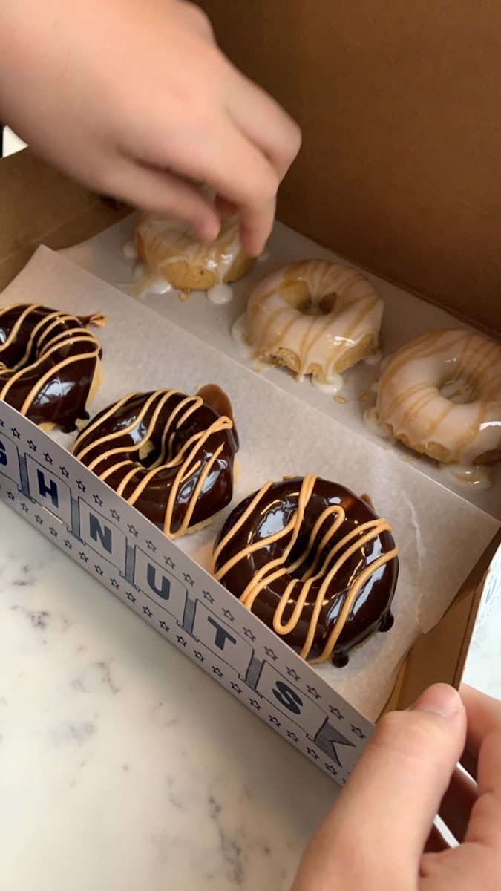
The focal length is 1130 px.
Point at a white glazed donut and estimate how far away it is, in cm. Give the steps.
Location: (315, 319)
Edges: (247, 319), (381, 317)
Size in the image = √((381 − 247)² + (319 − 317)²) = 134 px
Actual size ≈ 7.0 cm
Distance from the camera = focal length × actual size ÷ size in the image = 1130 × 7.0 ÷ 134 = 59.0 cm
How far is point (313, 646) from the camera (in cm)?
47.6
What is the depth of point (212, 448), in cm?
52.3
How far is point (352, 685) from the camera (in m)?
0.484
